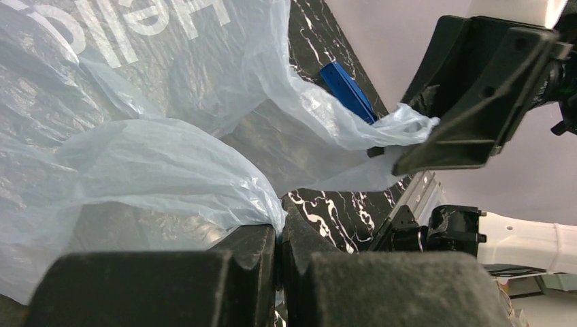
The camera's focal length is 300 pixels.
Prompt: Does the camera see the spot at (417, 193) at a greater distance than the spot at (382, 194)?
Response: Yep

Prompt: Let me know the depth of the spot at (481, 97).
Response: About 7.8 in from the camera.

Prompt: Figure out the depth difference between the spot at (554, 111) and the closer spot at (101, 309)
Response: The spot at (554, 111) is farther by 19.9 in.

